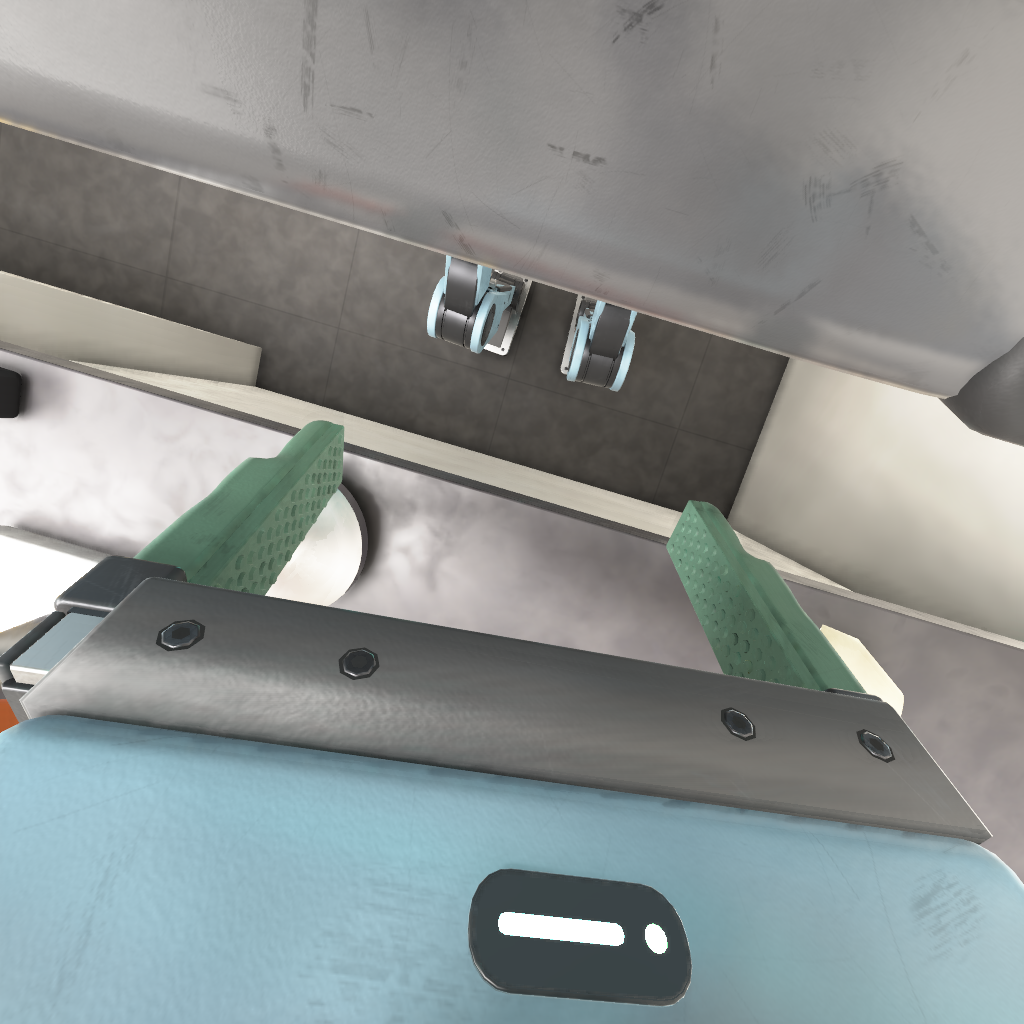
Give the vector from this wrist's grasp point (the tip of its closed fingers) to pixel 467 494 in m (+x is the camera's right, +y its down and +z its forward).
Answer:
(-0.034, -0.006, 0.192)

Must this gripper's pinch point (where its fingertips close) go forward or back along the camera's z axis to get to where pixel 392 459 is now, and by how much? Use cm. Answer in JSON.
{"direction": "forward", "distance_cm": 21.0}

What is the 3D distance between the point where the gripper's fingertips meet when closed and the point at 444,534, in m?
0.207

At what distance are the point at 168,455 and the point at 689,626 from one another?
1.350ft

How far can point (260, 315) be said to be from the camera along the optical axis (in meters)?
1.190

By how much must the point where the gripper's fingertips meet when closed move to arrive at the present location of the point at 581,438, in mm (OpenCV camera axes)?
(177, -182, 1056)

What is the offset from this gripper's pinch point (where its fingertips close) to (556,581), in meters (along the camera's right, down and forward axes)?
(0.032, 0.060, 0.201)

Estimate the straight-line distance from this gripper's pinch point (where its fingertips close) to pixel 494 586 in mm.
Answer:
215

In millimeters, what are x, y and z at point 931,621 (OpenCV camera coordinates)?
(314, 82, 351)

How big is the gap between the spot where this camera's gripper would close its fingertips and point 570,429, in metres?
1.083

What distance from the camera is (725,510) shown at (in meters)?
1.225

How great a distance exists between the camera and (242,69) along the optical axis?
8.2cm

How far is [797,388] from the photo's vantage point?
1.075 m

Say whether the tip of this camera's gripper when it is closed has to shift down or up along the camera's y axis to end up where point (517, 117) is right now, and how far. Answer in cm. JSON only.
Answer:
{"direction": "up", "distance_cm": 5.9}

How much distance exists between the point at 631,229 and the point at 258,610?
0.291 ft

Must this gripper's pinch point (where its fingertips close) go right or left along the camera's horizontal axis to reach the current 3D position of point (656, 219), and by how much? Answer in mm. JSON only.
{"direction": "right", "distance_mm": 24}

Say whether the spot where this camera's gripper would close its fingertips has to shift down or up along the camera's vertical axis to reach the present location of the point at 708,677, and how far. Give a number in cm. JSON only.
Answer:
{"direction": "down", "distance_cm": 3.1}

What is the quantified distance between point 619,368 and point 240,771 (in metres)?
0.742

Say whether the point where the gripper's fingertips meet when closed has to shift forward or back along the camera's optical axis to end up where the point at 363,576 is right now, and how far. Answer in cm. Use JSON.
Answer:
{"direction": "forward", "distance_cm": 20.8}

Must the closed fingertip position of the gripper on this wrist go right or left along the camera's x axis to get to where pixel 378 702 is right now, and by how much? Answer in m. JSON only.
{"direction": "left", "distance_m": 0.017}
